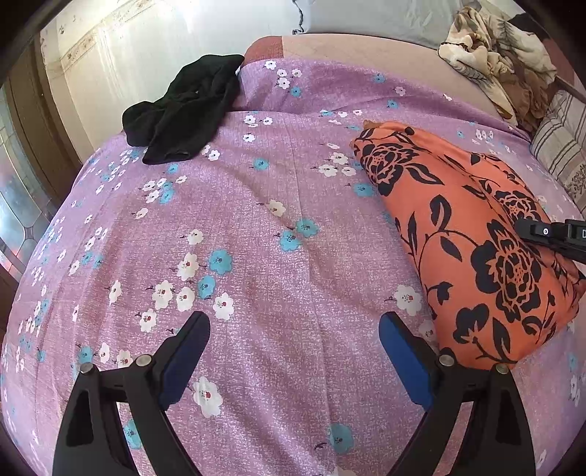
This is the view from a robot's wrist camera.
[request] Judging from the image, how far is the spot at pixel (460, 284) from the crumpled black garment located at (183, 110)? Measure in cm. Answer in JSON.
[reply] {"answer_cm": 46.7}
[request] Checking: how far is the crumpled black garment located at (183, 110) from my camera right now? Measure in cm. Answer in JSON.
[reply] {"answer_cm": 32.3}
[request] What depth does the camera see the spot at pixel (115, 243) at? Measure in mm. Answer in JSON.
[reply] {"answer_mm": 208}
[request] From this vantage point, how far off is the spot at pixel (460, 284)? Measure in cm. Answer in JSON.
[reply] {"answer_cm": 10.0}
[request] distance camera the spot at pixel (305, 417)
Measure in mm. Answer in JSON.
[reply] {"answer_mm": 105}
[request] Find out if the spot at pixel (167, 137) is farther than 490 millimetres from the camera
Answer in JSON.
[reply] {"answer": false}
